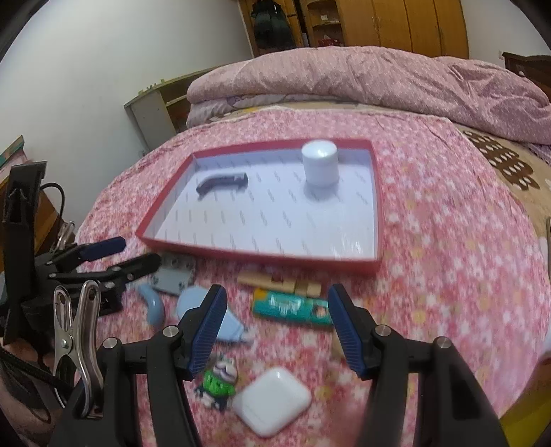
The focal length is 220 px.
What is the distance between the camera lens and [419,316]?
0.460 feet

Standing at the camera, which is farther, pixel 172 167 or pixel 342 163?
pixel 172 167

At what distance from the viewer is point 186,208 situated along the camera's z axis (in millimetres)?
292

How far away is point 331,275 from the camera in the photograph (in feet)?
0.608

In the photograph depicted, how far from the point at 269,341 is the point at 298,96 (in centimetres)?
75.1

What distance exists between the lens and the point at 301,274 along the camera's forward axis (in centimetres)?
19.1

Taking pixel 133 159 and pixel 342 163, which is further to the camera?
pixel 133 159

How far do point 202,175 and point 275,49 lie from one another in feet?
10.621

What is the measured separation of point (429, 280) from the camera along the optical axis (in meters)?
0.155

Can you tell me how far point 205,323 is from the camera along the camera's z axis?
3.30 inches

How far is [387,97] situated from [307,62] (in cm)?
30.9

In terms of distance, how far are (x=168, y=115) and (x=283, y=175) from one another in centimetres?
139.8

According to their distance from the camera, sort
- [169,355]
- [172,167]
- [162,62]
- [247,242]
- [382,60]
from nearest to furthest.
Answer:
[169,355] → [247,242] → [172,167] → [382,60] → [162,62]

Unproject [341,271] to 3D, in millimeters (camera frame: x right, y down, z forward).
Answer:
(56, 40, 175)

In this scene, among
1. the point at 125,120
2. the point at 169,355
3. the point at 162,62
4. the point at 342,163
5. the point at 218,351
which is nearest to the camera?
the point at 169,355

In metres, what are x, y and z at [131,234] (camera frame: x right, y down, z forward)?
(-0.236, 0.016, 0.302)

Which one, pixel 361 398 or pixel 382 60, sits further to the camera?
pixel 382 60

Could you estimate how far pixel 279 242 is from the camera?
0.722ft

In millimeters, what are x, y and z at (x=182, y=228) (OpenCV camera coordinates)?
(-122, 5, 270)

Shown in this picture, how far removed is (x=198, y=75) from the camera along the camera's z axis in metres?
1.382

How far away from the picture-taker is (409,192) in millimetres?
214

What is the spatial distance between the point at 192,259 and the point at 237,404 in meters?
0.155

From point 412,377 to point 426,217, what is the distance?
0.512ft
